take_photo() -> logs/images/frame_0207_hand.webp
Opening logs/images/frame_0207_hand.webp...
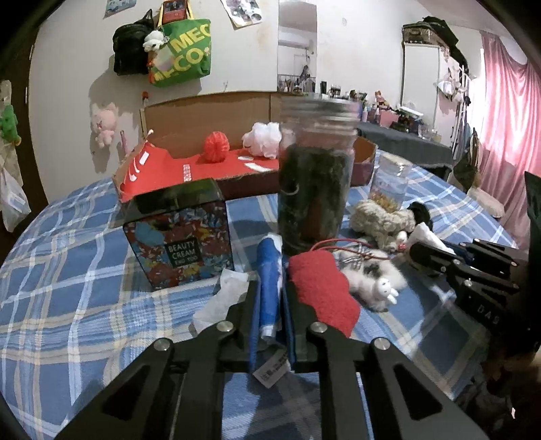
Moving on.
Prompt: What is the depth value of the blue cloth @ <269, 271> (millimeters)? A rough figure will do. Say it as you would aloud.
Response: one hundred twenty-seven millimetres

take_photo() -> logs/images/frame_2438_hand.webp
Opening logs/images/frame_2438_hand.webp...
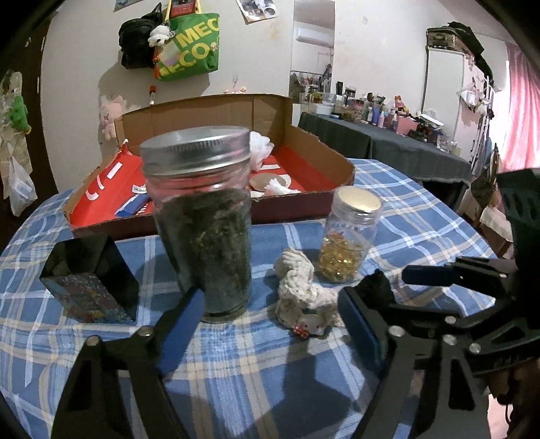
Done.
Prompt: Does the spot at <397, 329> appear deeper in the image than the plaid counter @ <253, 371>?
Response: no

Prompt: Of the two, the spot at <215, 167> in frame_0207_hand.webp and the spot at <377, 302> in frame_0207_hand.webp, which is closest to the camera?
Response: the spot at <377, 302> in frame_0207_hand.webp

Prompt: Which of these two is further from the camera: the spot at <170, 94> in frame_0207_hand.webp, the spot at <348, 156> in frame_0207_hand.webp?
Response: the spot at <170, 94> in frame_0207_hand.webp

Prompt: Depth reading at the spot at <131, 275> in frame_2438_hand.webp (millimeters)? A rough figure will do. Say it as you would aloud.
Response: one hundred forty-nine millimetres

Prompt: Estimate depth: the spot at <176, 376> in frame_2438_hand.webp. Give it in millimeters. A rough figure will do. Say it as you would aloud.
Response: one hundred seven millimetres

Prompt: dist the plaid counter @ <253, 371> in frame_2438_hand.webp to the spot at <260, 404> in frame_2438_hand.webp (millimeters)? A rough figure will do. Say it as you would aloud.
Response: twenty-five millimetres

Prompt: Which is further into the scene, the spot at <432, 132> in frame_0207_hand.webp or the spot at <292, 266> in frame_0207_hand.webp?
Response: the spot at <432, 132> in frame_0207_hand.webp

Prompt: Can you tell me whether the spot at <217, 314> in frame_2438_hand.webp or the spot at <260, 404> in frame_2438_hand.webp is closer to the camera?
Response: the spot at <260, 404> in frame_2438_hand.webp

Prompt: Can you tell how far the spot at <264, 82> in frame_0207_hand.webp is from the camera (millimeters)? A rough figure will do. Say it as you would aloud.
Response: one thousand fifty-seven millimetres

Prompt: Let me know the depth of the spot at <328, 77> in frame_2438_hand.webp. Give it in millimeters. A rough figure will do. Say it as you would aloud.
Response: one thousand forty-eight millimetres

